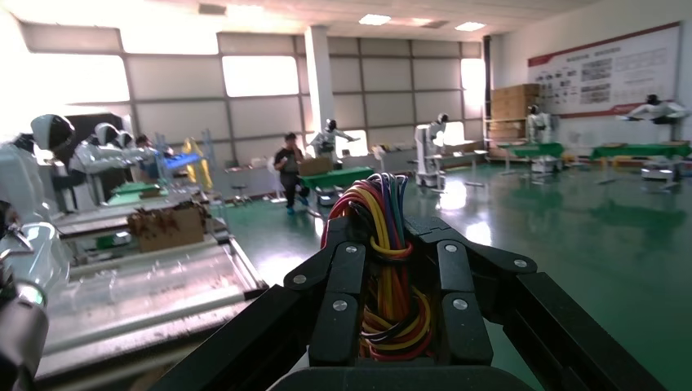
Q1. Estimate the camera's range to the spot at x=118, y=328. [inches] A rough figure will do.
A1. Depth: 35 inches.

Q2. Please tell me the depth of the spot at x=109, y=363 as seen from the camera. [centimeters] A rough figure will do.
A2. Around 79 centimeters.

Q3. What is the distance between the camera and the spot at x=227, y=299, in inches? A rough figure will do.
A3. Looks like 38 inches.

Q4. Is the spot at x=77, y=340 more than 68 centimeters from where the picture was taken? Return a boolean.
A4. True

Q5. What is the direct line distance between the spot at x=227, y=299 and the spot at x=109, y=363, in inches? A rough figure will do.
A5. Estimated: 11 inches.

